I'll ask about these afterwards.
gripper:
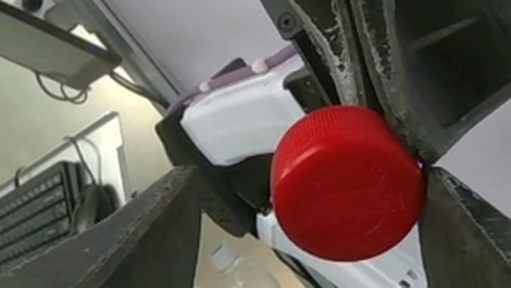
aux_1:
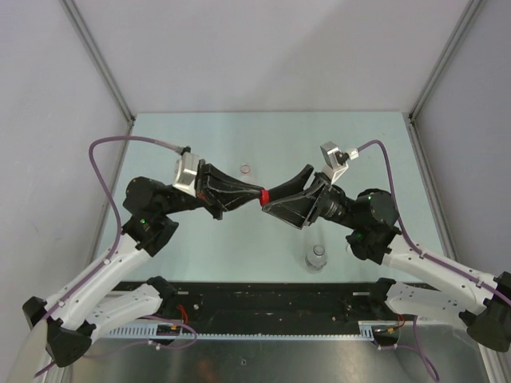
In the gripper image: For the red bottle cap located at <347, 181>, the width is 3.0 centimetres.
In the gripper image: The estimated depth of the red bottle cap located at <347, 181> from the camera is 13.4 centimetres.
